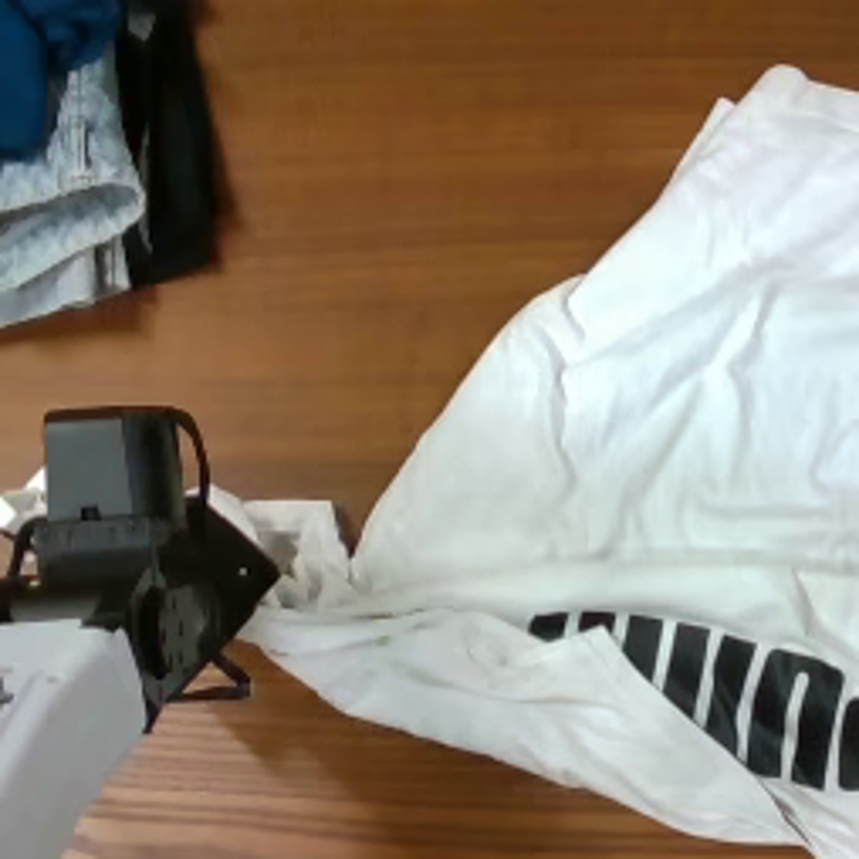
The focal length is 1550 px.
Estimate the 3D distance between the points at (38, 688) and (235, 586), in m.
0.247
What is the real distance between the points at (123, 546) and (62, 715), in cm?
13.8
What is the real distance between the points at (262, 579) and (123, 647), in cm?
20.4
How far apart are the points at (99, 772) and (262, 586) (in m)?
0.232
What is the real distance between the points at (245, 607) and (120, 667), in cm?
21.0
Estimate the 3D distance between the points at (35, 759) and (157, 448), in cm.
21.2
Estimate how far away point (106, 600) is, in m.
0.618
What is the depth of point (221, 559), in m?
0.805
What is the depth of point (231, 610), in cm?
80.7
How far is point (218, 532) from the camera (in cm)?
80.5
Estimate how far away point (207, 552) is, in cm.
80.5
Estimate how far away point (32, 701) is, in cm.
55.3
